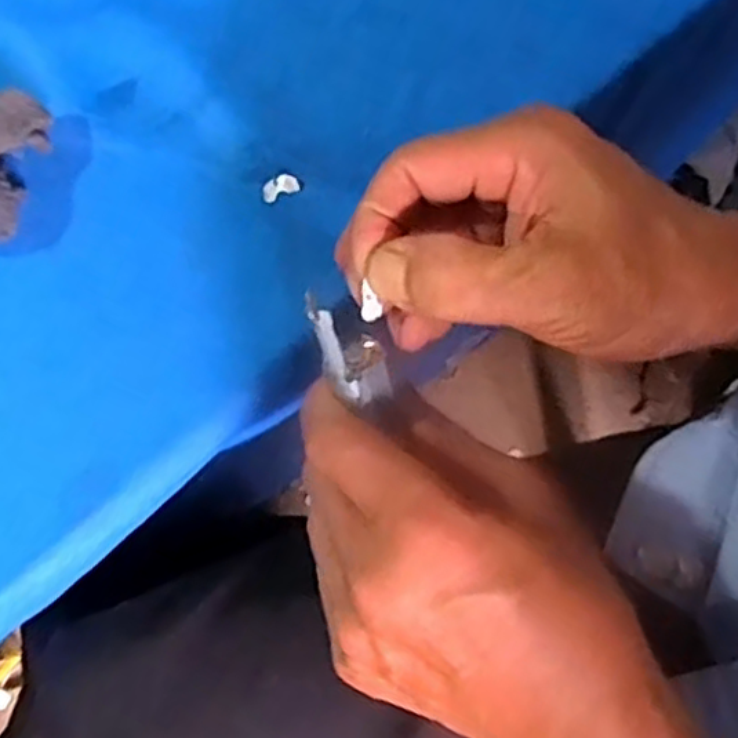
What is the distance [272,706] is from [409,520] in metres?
0.135

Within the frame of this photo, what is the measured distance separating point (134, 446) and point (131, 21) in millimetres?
223

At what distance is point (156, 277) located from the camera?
0.385 meters

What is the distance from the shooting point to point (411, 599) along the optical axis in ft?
0.854

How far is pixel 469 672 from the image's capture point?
0.265 meters

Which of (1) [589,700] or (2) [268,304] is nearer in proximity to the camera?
(1) [589,700]

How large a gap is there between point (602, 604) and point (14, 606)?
23.0 centimetres

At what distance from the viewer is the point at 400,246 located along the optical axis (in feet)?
0.890

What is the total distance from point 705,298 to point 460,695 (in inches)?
5.56

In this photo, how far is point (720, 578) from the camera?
0.361 metres

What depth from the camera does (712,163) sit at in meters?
1.027

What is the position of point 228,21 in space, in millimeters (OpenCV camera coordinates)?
(-73, -181, 423)

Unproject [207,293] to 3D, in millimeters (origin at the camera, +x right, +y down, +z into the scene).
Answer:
(-75, -35, 384)

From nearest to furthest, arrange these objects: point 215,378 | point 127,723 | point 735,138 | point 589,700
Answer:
1. point 589,700
2. point 127,723
3. point 215,378
4. point 735,138

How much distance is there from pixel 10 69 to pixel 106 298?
0.139m

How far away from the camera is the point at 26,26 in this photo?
418 mm

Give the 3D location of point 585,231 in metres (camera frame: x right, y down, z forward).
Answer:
(0.065, -0.042, 0.258)

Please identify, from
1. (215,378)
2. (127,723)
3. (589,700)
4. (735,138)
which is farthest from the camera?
(735,138)

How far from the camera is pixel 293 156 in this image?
39.7 centimetres

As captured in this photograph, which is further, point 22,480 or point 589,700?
point 22,480

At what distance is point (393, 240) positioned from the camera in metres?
0.272

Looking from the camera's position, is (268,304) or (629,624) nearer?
(629,624)

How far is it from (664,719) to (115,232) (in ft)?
0.955
